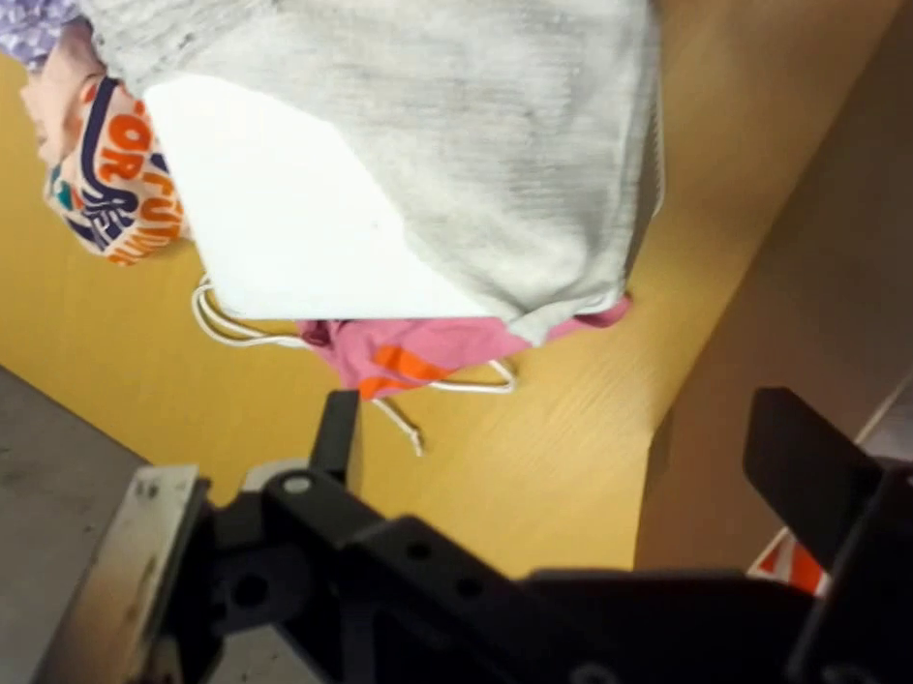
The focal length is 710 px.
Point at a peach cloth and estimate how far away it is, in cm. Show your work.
Pixel: (123, 170)
Edges: (54, 48), (135, 261)
Span in the image = sqrt((135 - 54)^2 + (261 - 48)^2) = 228 px
True span ≈ 18.0 cm
Depth = focal length * true span / span in the image = 710 * 18.0 / 228 = 56.1 cm
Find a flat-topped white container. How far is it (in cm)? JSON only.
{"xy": [278, 204], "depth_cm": 41.8}
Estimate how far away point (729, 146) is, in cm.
46.5
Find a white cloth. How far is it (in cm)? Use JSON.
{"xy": [510, 137], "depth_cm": 33.5}
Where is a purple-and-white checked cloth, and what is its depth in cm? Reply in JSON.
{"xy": [15, 22], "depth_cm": 52.2}
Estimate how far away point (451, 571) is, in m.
0.088
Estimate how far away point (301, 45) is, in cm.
35.5
